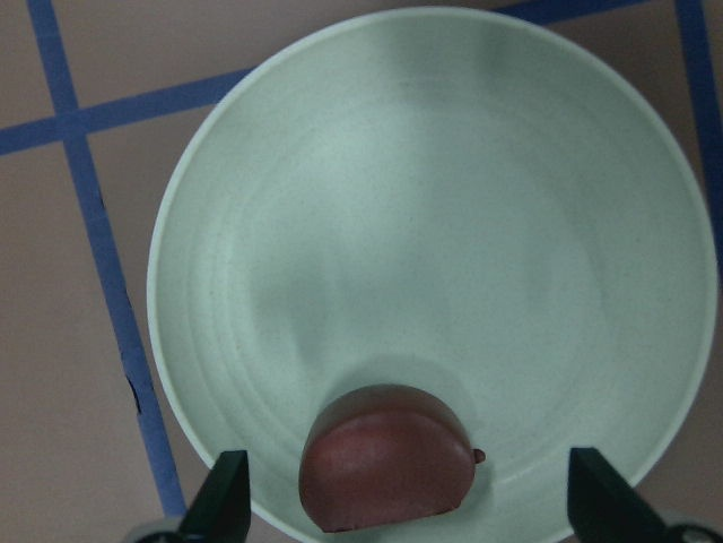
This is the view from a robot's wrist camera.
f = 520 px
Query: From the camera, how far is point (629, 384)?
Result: 19.9 centimeters
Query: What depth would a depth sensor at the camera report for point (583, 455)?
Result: 13.8 centimeters
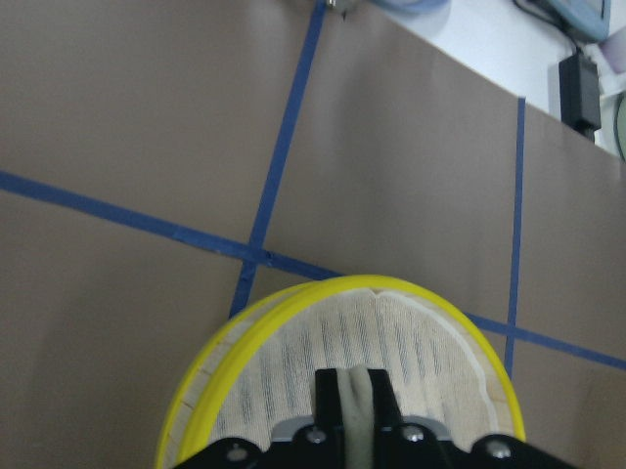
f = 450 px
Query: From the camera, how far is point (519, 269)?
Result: 41.2 centimeters
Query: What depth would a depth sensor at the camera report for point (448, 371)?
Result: 29.4 centimeters
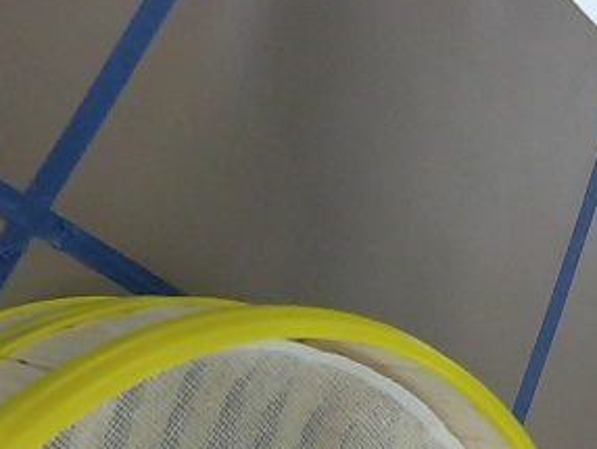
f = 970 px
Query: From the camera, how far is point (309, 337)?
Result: 24.8 centimeters
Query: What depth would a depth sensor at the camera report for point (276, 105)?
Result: 37.7 centimeters
